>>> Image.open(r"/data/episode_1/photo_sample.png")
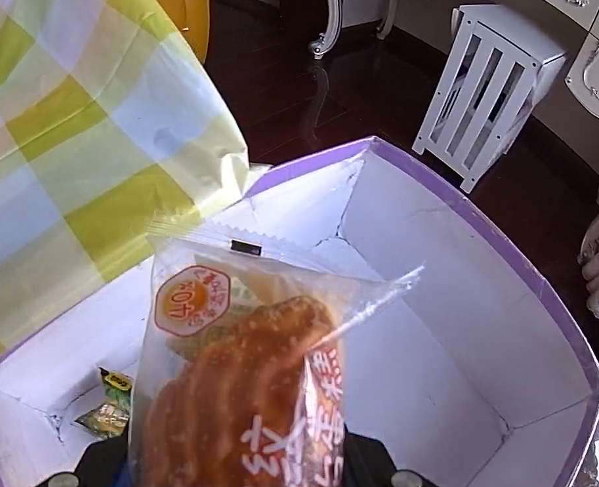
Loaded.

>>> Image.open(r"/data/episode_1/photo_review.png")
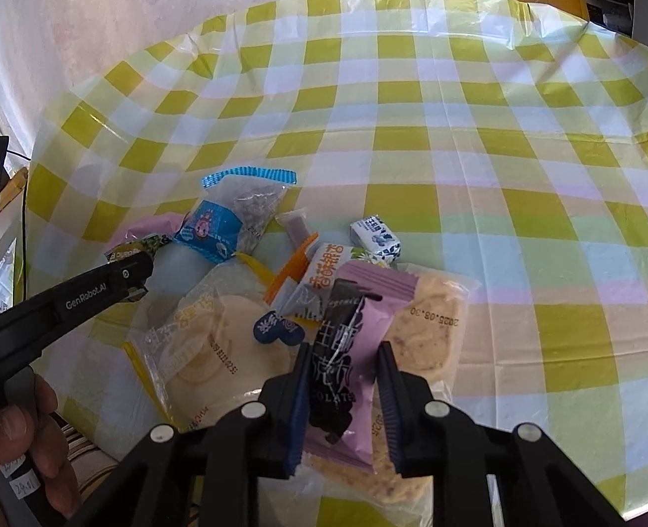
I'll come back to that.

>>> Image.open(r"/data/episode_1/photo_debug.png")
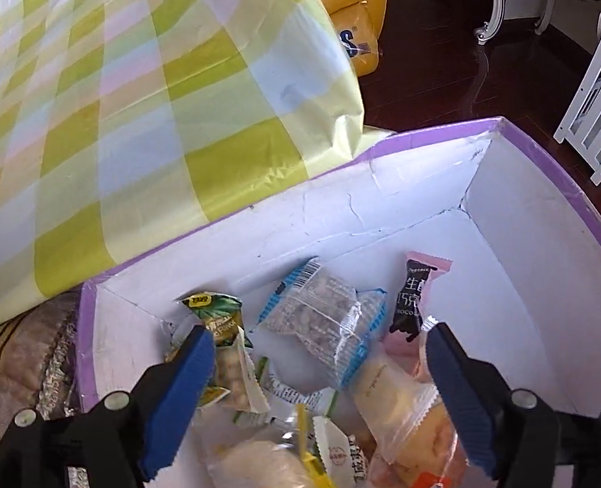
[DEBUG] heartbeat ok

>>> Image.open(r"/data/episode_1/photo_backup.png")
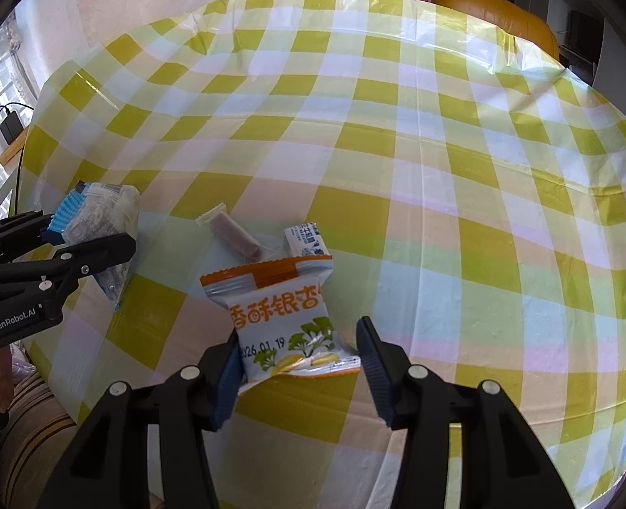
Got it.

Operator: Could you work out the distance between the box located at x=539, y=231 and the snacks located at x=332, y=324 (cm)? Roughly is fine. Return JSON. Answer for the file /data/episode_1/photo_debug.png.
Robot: {"estimate_cm": 17}
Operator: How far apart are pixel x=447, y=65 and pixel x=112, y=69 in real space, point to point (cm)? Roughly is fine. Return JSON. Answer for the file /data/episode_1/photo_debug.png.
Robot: {"estimate_cm": 121}
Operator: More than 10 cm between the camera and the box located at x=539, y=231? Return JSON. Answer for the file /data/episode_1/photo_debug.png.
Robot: {"estimate": true}
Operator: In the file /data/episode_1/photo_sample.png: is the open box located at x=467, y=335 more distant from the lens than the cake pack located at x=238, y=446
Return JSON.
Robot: {"estimate": true}
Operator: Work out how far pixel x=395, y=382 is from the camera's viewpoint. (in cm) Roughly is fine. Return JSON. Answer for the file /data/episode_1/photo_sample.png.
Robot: {"estimate_cm": 29}
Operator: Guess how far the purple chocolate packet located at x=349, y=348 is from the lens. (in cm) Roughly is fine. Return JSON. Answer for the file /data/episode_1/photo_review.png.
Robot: {"estimate_cm": 10}
